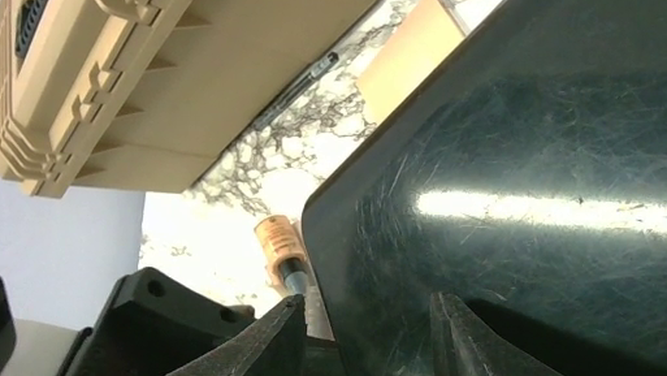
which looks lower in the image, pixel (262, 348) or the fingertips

pixel (262, 348)

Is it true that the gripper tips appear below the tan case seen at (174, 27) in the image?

yes

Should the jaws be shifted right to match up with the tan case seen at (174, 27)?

no

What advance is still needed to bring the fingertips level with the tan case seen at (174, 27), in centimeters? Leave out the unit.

29.9

